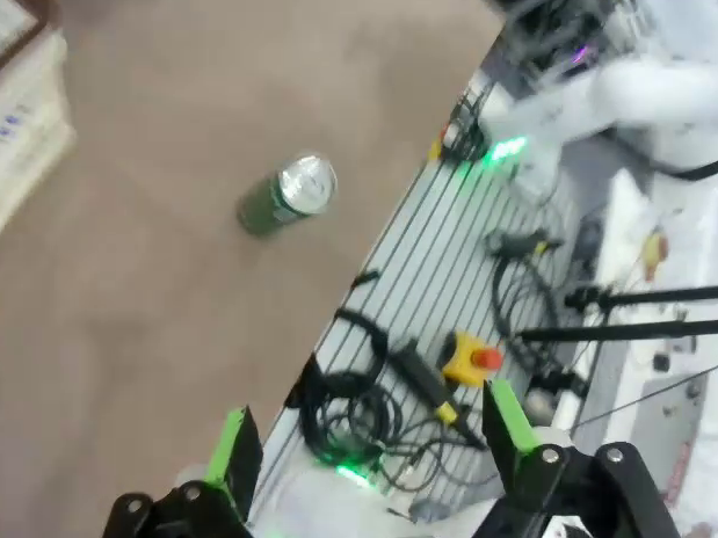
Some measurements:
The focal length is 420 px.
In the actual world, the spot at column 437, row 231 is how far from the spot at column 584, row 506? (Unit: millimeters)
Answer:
691 millimeters.
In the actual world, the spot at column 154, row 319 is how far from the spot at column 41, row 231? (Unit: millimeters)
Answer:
150 millimeters.
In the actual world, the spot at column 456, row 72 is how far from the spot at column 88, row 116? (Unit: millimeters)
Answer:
562 millimeters.
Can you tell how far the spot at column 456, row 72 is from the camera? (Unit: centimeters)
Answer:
65.0 centimeters.
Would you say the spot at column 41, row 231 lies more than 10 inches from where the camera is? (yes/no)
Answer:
Yes.
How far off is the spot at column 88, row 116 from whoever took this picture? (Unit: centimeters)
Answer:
36.2 centimeters.
